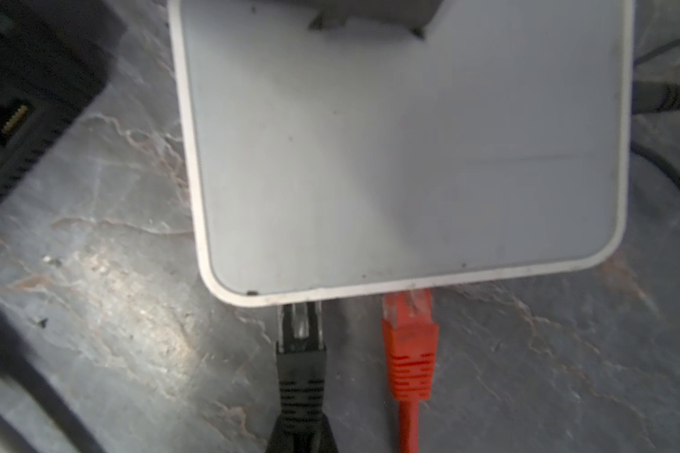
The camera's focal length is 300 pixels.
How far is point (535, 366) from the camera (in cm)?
10.2
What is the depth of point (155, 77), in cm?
8.3
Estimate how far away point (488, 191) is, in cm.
7.4
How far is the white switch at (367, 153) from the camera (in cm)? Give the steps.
True span ≈ 10.9 cm
Opposite edges: (185, 153), (629, 153)
Apparent span = 629 − 185 = 444 px
Depth = focal length × true span / apparent span = 300 × 10.9 / 444 = 7.4 cm
